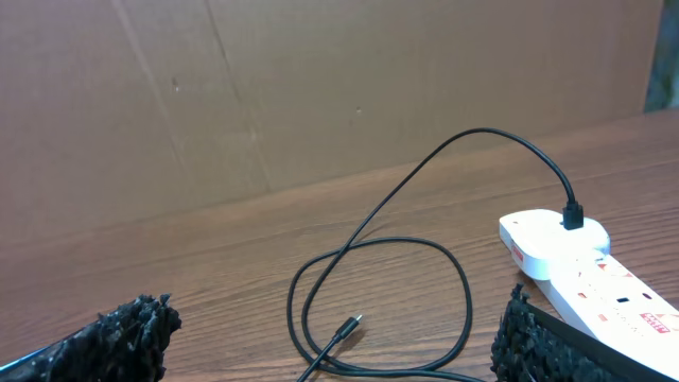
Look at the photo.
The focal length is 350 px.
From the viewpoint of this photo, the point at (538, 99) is 57.4 centimeters away.
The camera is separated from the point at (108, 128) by 61.6 centimeters.
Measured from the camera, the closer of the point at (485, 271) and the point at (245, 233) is the point at (485, 271).
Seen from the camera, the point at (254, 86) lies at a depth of 57.9 centimeters.
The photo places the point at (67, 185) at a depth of 66.4 centimeters.
